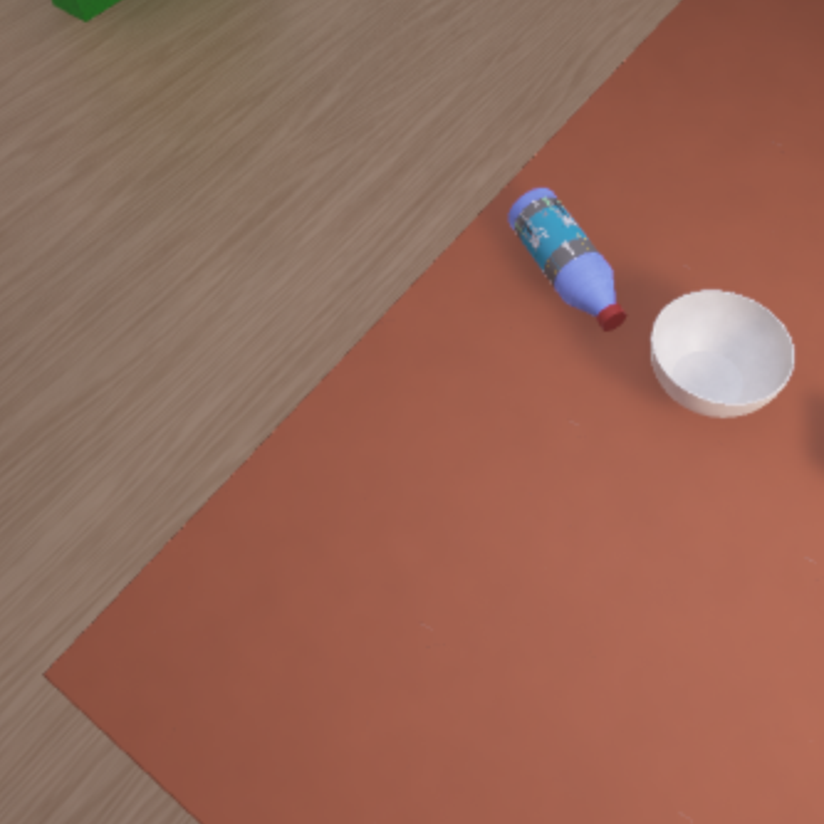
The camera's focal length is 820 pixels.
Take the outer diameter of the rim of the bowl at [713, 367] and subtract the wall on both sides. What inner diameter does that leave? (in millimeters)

roughly 135 mm

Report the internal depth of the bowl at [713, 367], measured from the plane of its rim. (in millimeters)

roughly 63 mm

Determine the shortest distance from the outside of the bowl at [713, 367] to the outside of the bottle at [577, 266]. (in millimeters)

roughly 39 mm

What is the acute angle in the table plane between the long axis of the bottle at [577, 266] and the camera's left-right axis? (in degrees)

roughly 66°

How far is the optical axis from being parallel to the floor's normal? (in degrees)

roughly 31°

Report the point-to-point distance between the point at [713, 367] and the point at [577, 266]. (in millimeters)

roughly 179 mm

